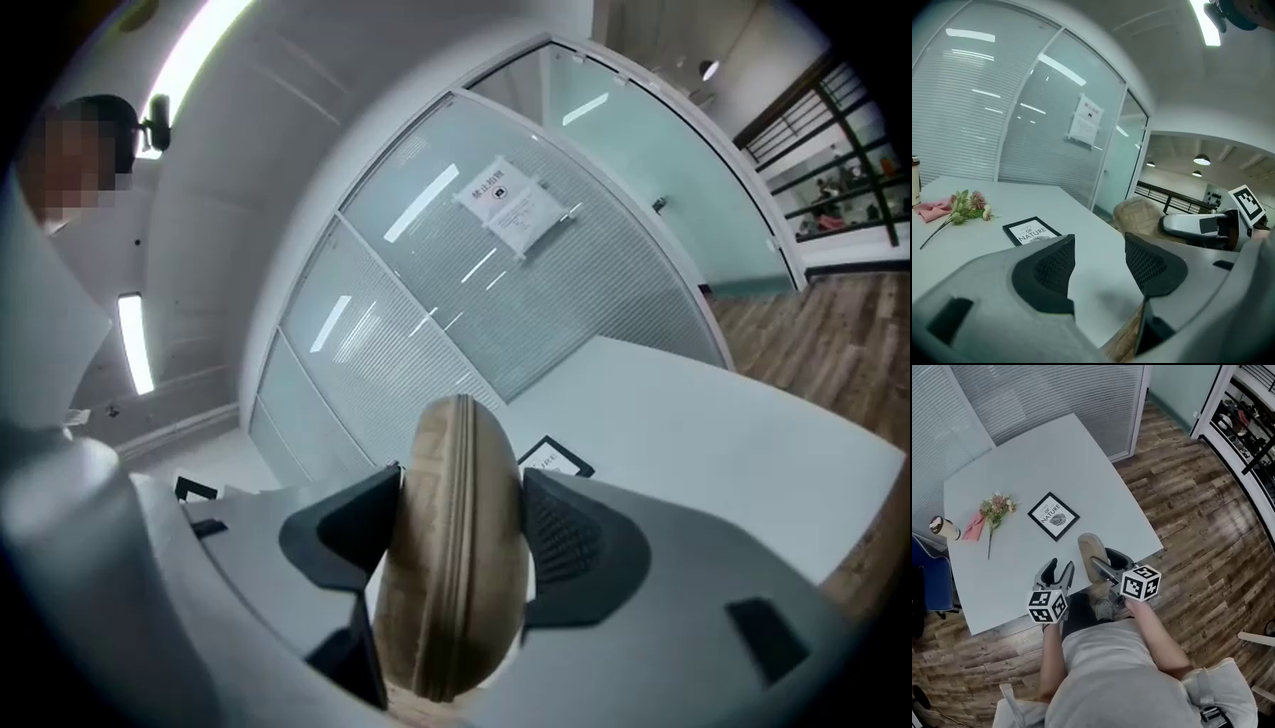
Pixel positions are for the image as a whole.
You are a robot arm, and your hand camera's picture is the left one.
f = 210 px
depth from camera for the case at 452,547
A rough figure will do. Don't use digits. sixty-one millimetres
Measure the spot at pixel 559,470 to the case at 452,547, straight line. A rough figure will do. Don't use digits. three hundred sixty-nine millimetres
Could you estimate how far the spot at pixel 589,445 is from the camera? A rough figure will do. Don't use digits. three hundred fifty-four millimetres
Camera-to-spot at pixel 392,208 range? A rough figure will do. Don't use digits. one thousand forty-three millimetres
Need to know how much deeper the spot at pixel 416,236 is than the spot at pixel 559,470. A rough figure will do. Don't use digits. six hundred eighty-six millimetres
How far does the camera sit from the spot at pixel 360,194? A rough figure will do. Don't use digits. one thousand eighty-six millimetres
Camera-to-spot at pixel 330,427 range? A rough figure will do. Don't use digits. one thousand five hundred thirty-five millimetres
